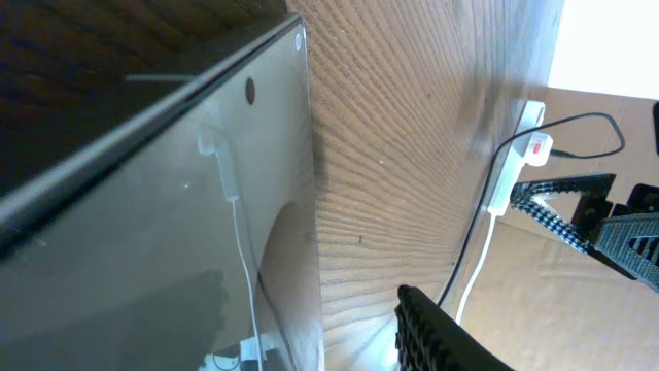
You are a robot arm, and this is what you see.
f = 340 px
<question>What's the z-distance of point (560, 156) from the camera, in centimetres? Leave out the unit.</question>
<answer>94.2</answer>
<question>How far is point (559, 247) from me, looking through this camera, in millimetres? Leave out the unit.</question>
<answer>880</answer>
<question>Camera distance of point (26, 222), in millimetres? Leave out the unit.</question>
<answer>39</answer>
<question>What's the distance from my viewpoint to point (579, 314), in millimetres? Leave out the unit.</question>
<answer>845</answer>
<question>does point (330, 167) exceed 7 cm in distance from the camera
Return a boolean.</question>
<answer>true</answer>
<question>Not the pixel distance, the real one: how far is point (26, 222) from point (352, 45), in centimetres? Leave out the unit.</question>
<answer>9.2</answer>
